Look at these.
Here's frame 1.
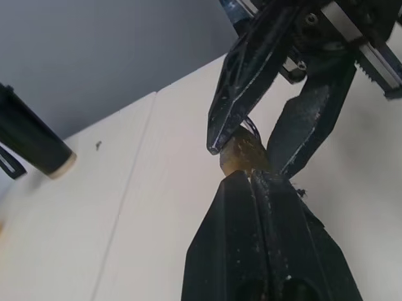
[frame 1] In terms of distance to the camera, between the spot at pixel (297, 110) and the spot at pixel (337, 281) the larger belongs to the spot at pixel (297, 110).
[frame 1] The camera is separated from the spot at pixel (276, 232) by 2.5 inches.
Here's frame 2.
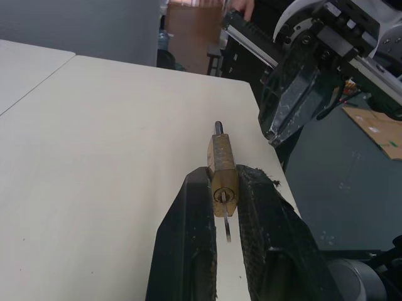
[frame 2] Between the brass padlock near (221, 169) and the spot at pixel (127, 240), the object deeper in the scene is the spot at pixel (127, 240).
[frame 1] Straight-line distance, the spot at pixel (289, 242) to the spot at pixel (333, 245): 0.4 inches.
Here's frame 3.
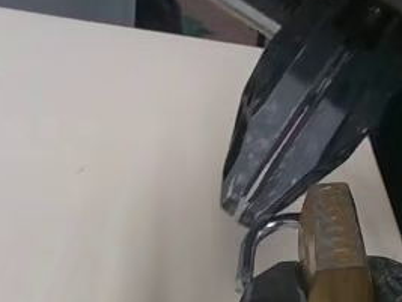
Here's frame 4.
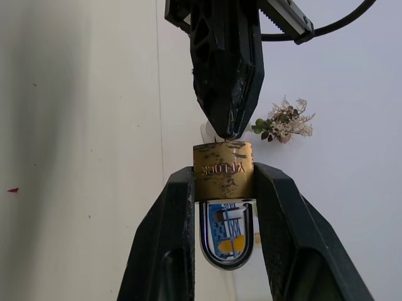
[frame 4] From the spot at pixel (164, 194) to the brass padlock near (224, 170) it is 1.1 inches.
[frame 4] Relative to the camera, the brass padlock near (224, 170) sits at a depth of 3.8 inches.
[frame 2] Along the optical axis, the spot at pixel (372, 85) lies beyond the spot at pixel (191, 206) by 2.7 inches.
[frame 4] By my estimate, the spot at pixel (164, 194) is 3.0 inches from the camera.
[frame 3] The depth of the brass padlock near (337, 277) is 3.4 inches.
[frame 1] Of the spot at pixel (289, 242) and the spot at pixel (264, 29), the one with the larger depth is the spot at pixel (264, 29).
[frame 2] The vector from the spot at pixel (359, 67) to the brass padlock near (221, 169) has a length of 4.1 inches.
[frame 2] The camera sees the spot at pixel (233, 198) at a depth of 3.6 inches.
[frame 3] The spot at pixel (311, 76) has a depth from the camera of 5.7 inches.
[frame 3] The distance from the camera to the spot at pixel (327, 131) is 5.5 inches.
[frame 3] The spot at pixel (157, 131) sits 16.0 inches from the camera.
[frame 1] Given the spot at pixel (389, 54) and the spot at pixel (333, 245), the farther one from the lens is the spot at pixel (389, 54).
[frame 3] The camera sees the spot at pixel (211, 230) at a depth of 12.7 inches.
